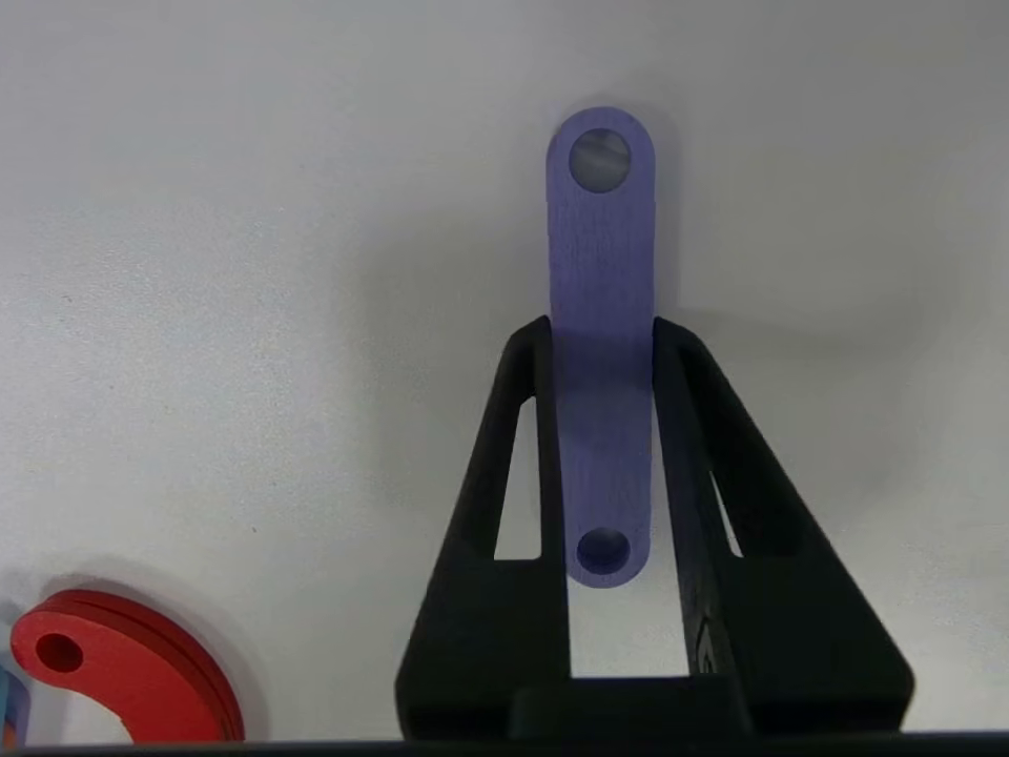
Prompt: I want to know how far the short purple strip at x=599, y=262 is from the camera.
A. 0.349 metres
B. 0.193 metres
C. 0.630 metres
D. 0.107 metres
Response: D

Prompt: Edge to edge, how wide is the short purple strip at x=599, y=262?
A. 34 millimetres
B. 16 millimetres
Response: B

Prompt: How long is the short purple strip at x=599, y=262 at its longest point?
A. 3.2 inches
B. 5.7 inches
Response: A

